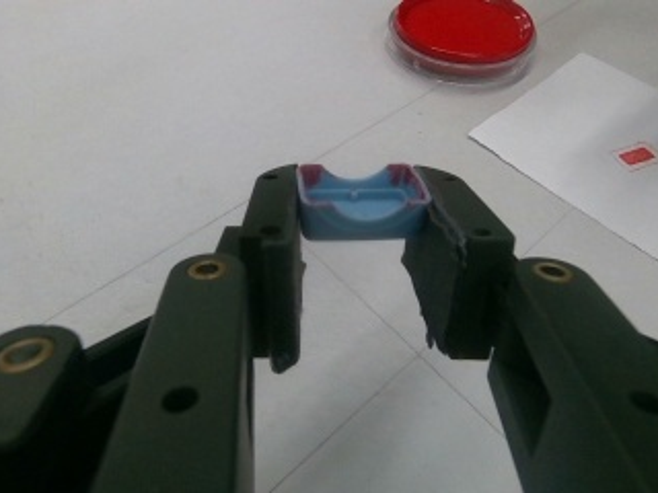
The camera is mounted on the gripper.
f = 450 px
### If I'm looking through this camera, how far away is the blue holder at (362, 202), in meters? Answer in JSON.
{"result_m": 0.080}

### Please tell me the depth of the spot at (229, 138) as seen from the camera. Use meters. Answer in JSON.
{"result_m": 0.204}

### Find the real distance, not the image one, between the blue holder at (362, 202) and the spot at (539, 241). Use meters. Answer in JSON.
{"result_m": 0.119}

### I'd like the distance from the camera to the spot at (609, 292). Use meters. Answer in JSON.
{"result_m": 0.160}

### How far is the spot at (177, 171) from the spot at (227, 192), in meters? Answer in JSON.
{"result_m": 0.026}

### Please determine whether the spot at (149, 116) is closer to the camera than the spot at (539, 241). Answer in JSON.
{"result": false}

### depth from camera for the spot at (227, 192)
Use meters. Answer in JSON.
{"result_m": 0.185}

